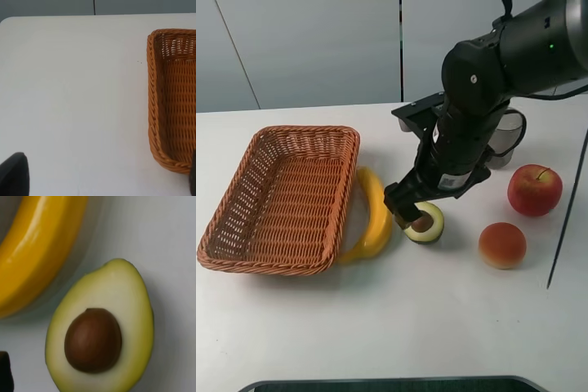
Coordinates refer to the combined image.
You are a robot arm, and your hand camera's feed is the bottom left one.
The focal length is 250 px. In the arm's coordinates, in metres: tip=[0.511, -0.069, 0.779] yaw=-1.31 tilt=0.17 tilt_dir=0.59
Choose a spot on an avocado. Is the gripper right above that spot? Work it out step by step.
Avocado: pixel (101, 333)
Going straight down, the gripper lands at: (108, 351)
Gap right in the picture ≈ -0.004 m
Gap up in the picture ≈ 0.009 m
Picture right, in the arm's axes = (cos(yaw), sin(yaw)) = (cos(-1.31), sin(-1.31)) = (0.258, -0.966)
Picture up, in the arm's axes = (-sin(yaw), cos(yaw)) = (0.966, 0.258)
Move = gap right · picture right + gap up · picture up = -0.004 · (0.258, -0.966) + 0.009 · (0.966, 0.258) = (0.008, 0.006) m
Target = tip + move = (0.511, -0.069) + (0.008, 0.006) = (0.519, -0.063) m
Distance to move = √(0.008² + 0.006²) = 0.010 m
Lined up (within 0.02 m)? 0.010 < 0.02, so yes
